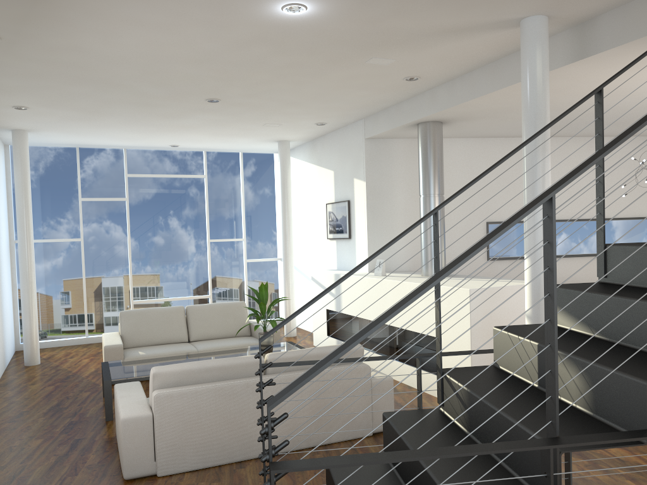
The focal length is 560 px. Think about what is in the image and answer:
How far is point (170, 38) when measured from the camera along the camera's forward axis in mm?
3226

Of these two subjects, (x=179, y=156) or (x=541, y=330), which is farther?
(x=179, y=156)

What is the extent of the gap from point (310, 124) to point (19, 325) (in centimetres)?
416

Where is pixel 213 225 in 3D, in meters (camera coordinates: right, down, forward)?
(-1.48, -0.43, 7.54)

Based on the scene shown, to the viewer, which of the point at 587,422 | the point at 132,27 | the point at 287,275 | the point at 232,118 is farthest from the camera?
the point at 287,275

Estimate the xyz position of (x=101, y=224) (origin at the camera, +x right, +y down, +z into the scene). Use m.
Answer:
(-2.76, -0.41, 6.97)

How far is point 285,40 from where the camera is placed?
131 inches

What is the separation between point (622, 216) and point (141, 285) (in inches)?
226

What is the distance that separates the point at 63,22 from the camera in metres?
2.94

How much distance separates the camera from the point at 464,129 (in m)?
5.33

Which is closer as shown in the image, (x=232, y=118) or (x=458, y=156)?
(x=232, y=118)

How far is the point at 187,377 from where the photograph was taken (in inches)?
120

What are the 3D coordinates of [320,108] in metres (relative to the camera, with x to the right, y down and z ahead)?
(-0.03, -1.36, 5.13)

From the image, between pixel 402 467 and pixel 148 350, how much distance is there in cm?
361

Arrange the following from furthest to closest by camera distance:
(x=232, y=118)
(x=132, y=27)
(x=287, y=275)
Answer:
(x=287, y=275) → (x=232, y=118) → (x=132, y=27)

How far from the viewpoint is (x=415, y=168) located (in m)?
5.75

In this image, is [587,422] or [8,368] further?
[8,368]

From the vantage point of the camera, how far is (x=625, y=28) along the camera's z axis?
295 cm

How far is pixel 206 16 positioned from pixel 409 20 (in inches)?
42.9

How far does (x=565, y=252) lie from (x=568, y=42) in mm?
3282

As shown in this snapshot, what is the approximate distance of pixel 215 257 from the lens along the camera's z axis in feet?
24.8

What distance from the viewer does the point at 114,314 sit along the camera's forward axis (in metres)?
7.05

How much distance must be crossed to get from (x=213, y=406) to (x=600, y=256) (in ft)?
6.75
